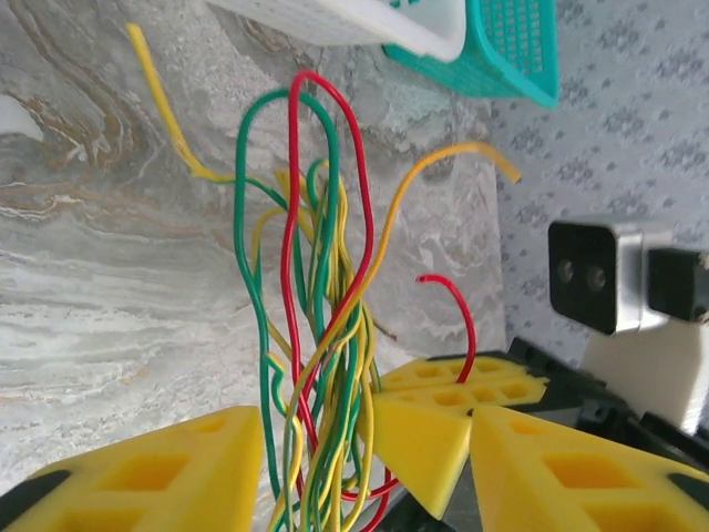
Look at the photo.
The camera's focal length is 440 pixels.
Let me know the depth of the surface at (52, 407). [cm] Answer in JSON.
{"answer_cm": 18.8}

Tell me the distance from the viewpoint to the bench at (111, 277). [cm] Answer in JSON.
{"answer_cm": 21.0}

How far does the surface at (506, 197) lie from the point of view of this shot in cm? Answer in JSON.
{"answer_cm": 70.1}

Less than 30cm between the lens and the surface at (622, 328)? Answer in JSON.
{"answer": true}

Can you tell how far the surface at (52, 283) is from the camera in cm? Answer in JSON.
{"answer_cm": 19.0}

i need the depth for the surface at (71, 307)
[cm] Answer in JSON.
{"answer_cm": 19.5}

